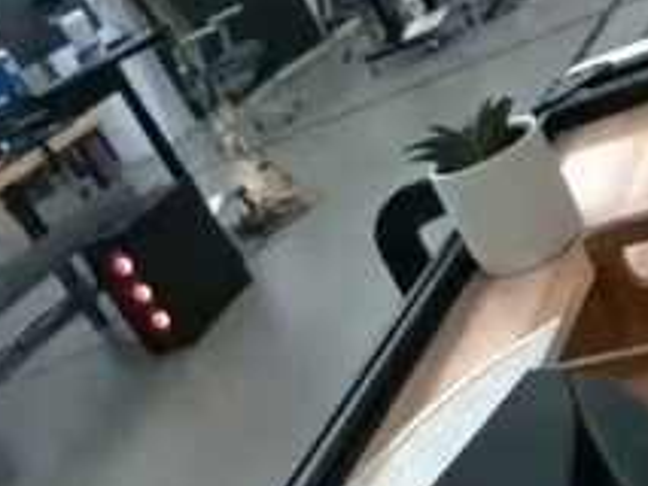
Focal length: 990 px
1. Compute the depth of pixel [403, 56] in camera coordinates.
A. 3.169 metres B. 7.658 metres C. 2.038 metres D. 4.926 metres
D. 4.926 metres
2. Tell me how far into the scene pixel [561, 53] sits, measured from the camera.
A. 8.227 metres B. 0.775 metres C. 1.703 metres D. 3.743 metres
D. 3.743 metres
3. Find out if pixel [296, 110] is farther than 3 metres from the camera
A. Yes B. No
A. Yes
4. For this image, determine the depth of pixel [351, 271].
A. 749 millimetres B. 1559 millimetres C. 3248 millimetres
C. 3248 millimetres
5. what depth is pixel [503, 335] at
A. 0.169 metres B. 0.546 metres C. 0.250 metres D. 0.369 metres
B. 0.546 metres
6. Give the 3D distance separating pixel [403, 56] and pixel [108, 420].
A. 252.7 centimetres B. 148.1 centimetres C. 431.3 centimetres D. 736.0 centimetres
A. 252.7 centimetres
